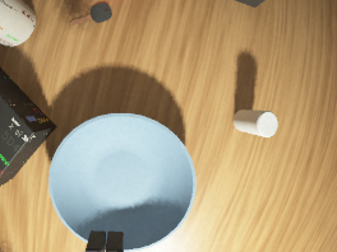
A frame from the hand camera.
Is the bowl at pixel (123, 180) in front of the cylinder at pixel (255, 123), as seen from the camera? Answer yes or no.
No.
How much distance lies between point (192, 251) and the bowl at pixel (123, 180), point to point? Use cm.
13.5 centimetres.
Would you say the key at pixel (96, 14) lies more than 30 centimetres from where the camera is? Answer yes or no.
No.
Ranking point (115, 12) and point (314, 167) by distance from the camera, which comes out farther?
Point (314, 167).
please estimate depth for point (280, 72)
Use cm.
25.6 centimetres.
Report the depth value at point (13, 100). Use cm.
16.7 centimetres.
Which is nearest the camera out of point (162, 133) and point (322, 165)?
Point (162, 133).
